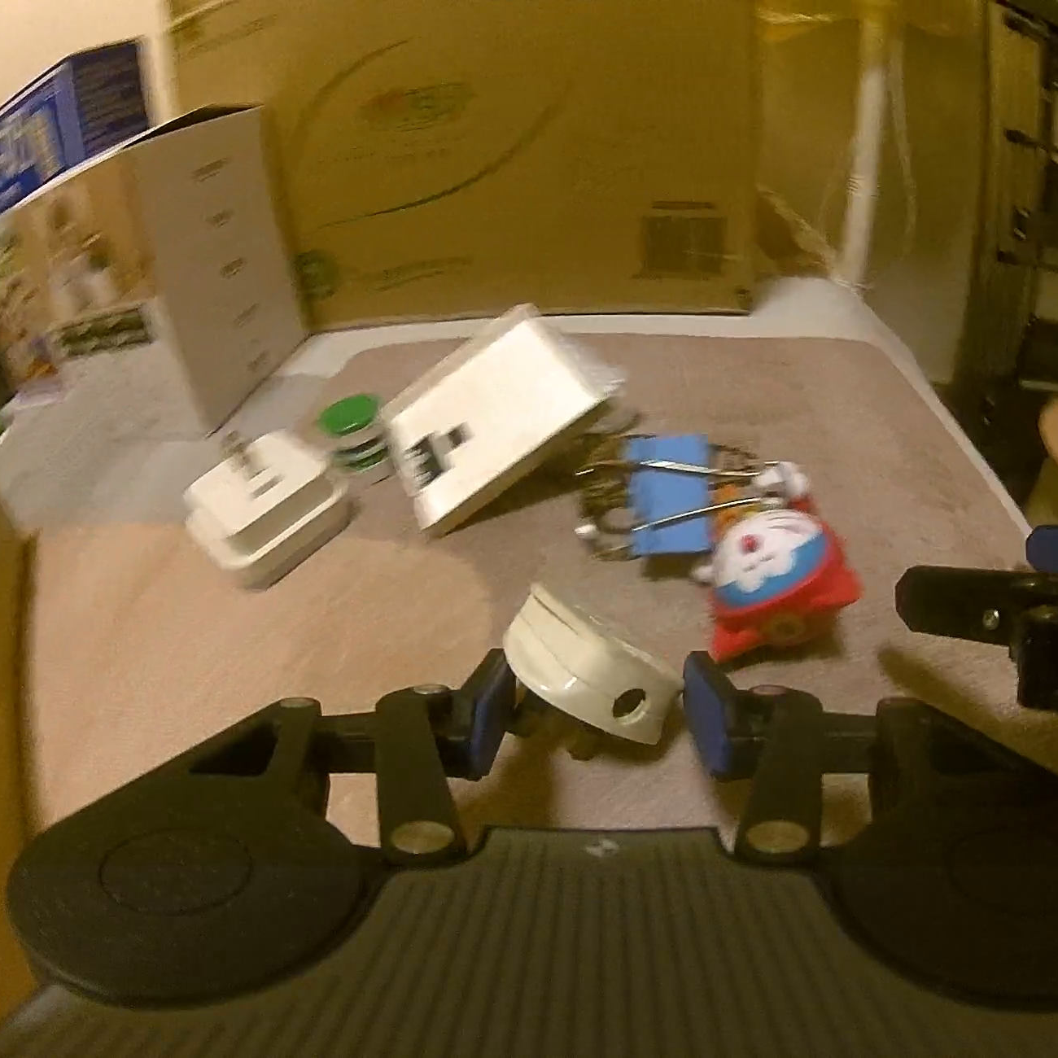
> would the blue binder clip travel farther from the camera or closer to it on its way to the big cardboard box at (536, 163)?
farther
> Getting the blue binder clip to the flat white box at (496, 428) means moving it which way on screen, right or left?
left
> Along the horizontal axis of the image, is the big cardboard box at (536, 163) left or right of the white charger block at (264, 513)?
right
